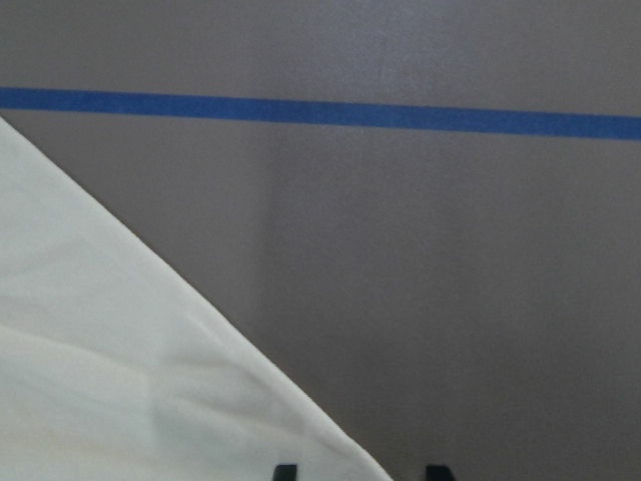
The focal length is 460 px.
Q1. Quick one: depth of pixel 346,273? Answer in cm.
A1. ~18 centimetres

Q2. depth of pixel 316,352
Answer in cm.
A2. ~17 centimetres

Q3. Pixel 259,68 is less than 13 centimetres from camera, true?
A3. no

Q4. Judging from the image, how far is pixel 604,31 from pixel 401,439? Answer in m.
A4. ~0.18 metres

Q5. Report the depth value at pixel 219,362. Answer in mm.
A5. ~170 millimetres

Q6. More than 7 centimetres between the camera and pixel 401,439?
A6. yes

